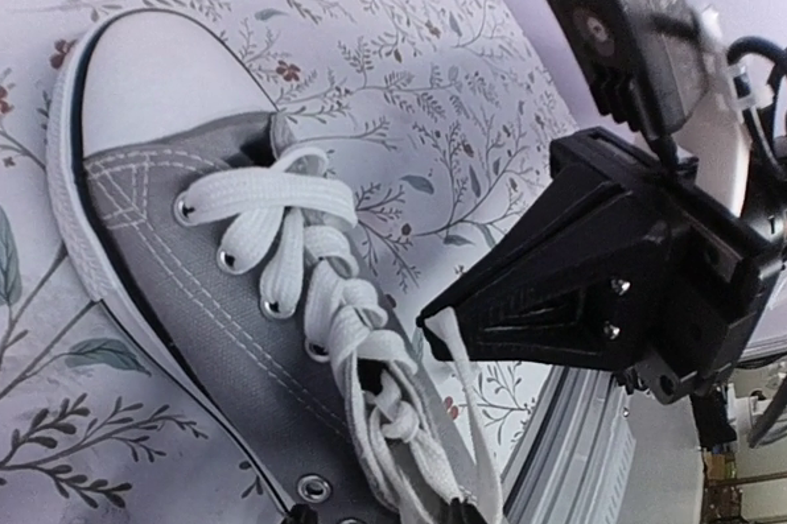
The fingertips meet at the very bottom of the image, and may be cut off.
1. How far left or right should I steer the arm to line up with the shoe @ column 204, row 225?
left 44 mm
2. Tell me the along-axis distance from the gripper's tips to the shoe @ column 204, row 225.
38 mm
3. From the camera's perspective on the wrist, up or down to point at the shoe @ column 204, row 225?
up
